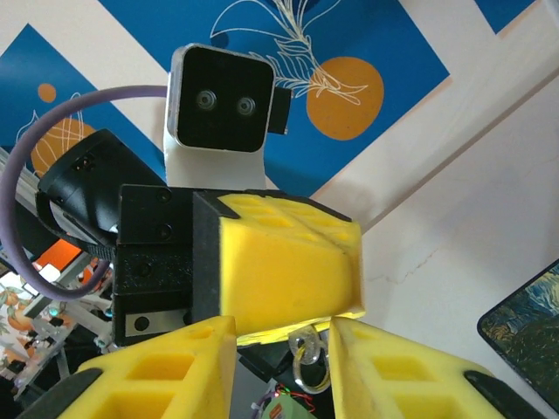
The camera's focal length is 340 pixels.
[request] Where along the depth axis is the spot at pixel (251, 233), counting from the camera?
1: 94 mm
2: 144 mm
[reply] 1: 94 mm
[request] Checking: how far is the spot at pixel (65, 173) from the spot at pixel (393, 246)?
1: 1241 mm
2: 565 mm
[reply] 2: 565 mm
[request] Work out how far the spot at pixel (189, 115) is from the camera's viewpoint.
1: 307 mm
2: 145 mm
3: 211 mm
4: 447 mm
[reply] 2: 145 mm
[request] How distant is the spot at pixel (86, 188) from the spot at pixel (61, 153)?
1: 139 mm
2: 296 mm
3: 630 mm
[reply] 3: 630 mm
[request] Range to the spot at pixel (86, 188)?
1: 196 mm
2: 309 mm
[reply] 1: 196 mm
[request] Is the spot at pixel (65, 173) further away from the camera than the spot at pixel (373, 99)?
1: No
2: Yes
[reply] 1: No
